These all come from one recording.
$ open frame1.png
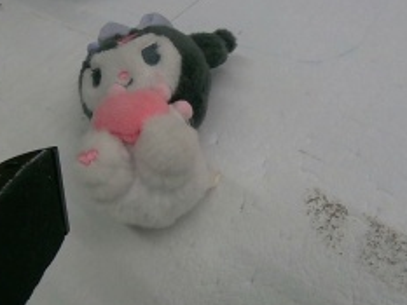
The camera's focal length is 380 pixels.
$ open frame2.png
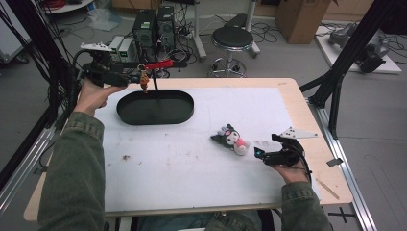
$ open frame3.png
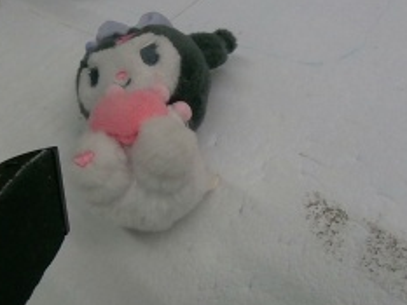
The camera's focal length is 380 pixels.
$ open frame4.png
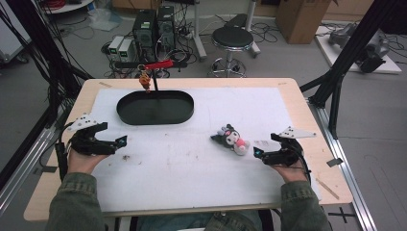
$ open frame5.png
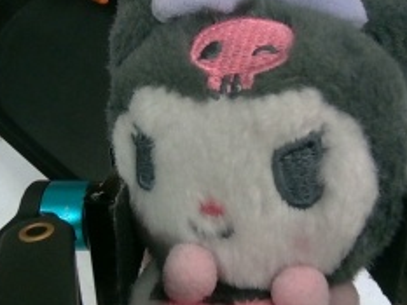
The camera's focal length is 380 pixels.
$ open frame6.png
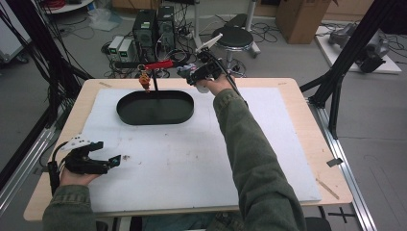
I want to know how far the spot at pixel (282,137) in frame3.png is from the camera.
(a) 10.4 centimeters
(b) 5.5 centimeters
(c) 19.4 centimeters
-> (c)
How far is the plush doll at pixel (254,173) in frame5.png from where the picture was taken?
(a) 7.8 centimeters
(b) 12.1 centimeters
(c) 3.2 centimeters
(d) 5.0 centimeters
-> (d)
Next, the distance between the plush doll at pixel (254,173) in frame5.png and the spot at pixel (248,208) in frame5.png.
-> 0.5 centimeters
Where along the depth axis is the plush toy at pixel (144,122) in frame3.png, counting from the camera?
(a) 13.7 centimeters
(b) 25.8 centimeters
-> (a)
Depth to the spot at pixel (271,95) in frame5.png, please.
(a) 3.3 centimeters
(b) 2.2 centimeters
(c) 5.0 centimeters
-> (c)
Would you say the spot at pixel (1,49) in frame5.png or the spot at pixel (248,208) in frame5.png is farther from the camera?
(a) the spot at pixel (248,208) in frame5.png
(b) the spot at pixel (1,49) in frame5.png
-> (b)
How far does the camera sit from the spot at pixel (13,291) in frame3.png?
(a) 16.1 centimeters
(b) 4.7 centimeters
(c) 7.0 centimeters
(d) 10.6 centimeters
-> (c)
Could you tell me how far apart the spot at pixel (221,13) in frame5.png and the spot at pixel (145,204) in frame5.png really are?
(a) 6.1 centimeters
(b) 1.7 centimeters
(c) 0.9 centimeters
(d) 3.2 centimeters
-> (d)
